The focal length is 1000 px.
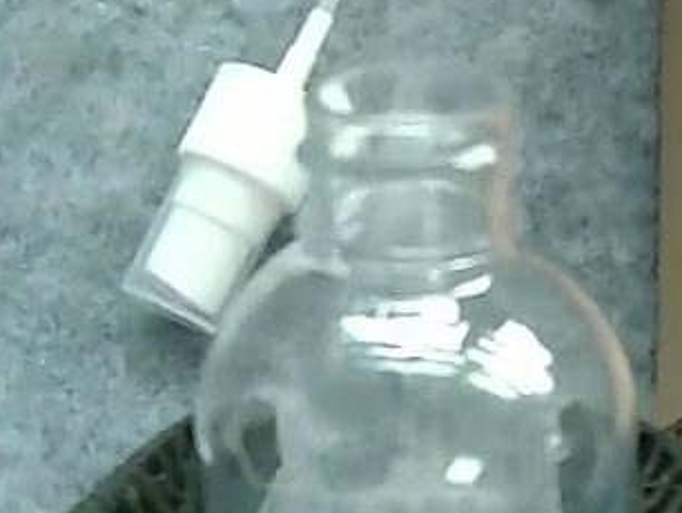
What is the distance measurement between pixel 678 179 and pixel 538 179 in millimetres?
26

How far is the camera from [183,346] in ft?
0.557

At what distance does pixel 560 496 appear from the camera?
0.316ft

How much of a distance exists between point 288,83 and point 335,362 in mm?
80

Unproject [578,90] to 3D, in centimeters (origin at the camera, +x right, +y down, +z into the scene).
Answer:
(4.4, -3.1, 18.3)

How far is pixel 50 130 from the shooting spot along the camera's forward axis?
18.3 cm

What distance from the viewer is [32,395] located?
0.168 metres

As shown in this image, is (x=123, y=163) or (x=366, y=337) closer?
(x=366, y=337)

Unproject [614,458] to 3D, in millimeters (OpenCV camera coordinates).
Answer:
(28, 21, 102)

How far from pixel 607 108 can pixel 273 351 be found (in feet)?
0.343

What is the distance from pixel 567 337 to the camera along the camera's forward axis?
0.335 ft

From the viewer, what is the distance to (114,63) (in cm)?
18.7

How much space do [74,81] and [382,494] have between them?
4.68 inches

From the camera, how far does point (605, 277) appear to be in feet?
0.561

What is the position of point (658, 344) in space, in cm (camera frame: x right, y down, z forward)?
(5.2, 1.5, 16.3)

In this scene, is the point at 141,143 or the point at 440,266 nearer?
the point at 440,266

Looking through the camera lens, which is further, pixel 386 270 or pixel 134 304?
pixel 134 304

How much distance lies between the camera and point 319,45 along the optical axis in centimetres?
17.5

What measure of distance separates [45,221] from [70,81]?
0.027m

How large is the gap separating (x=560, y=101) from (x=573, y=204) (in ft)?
0.067

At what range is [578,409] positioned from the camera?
9.9cm
